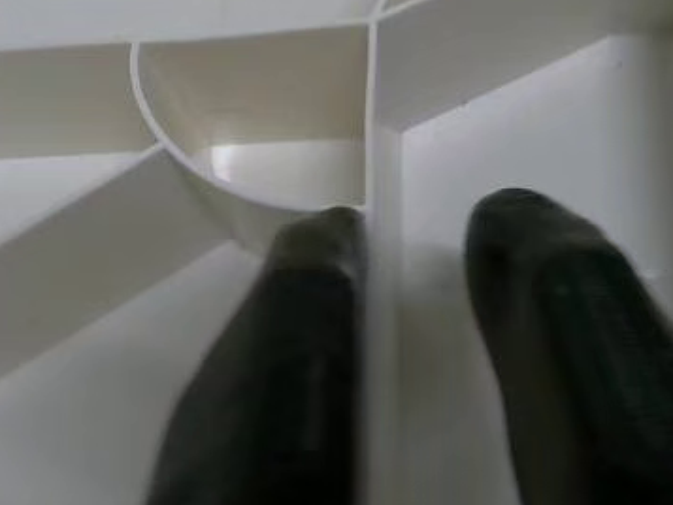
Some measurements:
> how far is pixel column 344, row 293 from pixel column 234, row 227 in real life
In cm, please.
I get 5.9 cm.
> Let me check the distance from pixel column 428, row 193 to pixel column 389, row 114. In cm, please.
roughly 1.5 cm
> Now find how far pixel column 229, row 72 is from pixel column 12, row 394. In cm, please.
6.9 cm
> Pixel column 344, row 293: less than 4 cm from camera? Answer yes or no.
no
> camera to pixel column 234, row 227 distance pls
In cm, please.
Close to 13.0 cm.
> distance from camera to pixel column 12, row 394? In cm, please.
It's 13.9 cm away.
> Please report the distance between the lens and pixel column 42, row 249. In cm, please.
Around 12.4 cm.
